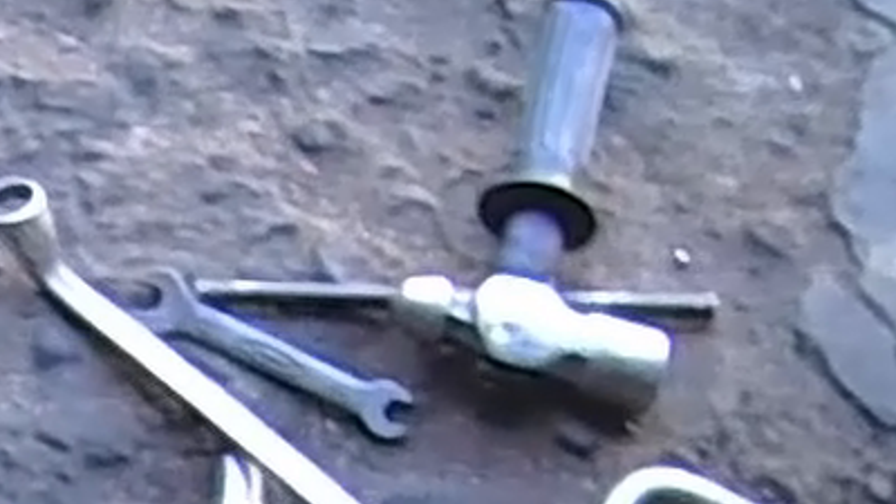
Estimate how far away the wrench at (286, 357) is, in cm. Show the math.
Edge pixels: (156, 300), (406, 426)
Real span across the line of sight ≈ 11.5 cm
Span in pixels = sqrt((406 - 156)^2 + (426 - 300)^2) = 280 px
Focal length ≈ 1590 px
Depth = focal length * real span / span in pixels = 1590 * 11.5 / 280 = 65.3 cm
